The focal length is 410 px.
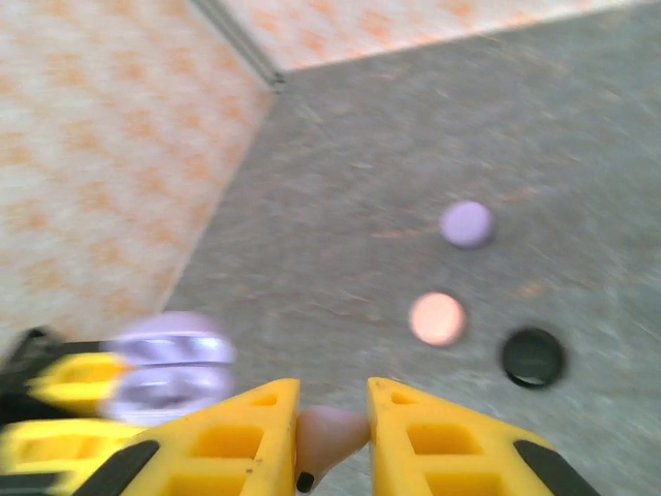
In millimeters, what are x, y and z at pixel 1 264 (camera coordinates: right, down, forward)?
(-480, 28, 576)

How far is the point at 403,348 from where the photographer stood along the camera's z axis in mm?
401

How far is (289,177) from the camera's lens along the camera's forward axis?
0.639 m

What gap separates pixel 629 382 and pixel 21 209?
750 mm

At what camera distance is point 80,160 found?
631 millimetres

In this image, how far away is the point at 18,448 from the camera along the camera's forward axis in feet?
0.508

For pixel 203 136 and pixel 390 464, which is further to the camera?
pixel 203 136

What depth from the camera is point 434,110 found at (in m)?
0.526

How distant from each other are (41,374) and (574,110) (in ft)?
1.597

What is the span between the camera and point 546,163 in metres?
0.403

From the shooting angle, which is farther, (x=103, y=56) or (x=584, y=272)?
(x=103, y=56)

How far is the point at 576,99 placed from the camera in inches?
16.43

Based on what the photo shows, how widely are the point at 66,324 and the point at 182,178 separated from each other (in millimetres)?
315

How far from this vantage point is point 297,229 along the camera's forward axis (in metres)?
0.571

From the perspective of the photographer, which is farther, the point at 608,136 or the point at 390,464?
the point at 608,136

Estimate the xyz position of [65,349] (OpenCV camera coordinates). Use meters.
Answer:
(-0.127, 0.050, 0.189)
